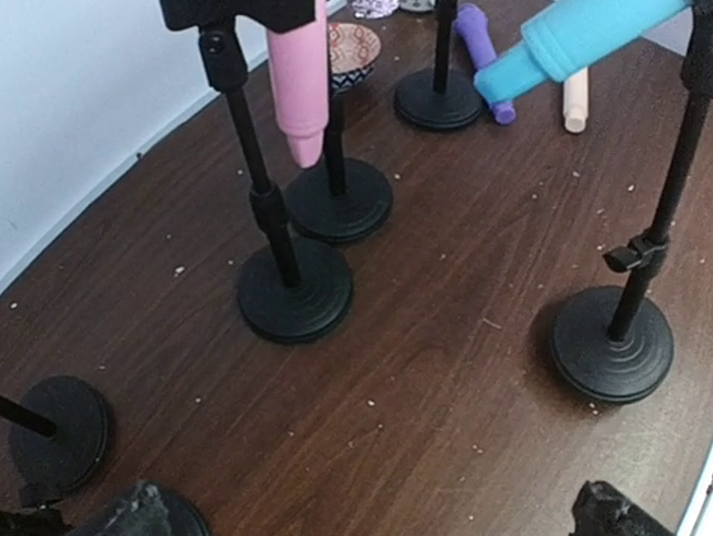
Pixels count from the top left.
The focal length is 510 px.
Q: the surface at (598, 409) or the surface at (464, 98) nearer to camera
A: the surface at (598, 409)
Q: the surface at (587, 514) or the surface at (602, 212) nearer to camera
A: the surface at (587, 514)
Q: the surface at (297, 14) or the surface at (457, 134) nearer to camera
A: the surface at (297, 14)
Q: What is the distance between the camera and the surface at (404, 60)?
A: 660 mm
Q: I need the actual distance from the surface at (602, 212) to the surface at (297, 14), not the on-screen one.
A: 415 mm
